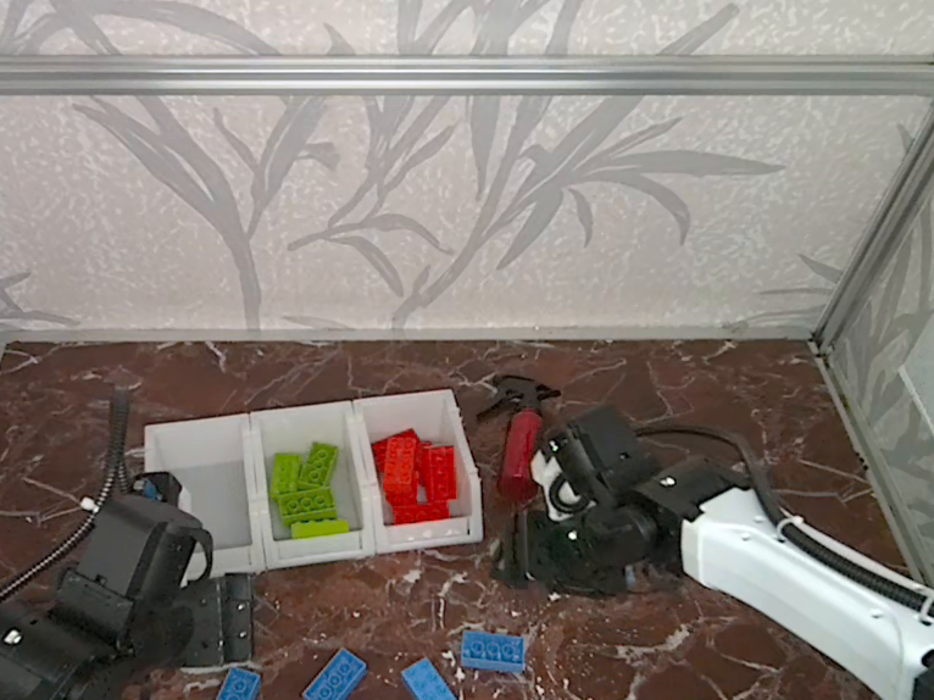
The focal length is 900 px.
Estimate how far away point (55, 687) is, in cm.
48.9
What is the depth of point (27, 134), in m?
1.03
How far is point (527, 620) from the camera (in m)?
0.96
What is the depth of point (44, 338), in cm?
124.6
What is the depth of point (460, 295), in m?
1.23
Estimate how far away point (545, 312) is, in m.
1.25
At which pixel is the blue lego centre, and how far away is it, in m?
(332, 687), 0.896 m
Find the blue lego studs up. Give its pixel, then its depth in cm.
(435, 699), 89.3 cm
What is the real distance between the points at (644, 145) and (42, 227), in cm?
74.7
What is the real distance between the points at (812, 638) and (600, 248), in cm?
72.4
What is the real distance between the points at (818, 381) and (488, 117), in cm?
58.0
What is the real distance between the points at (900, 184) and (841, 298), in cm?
18.1
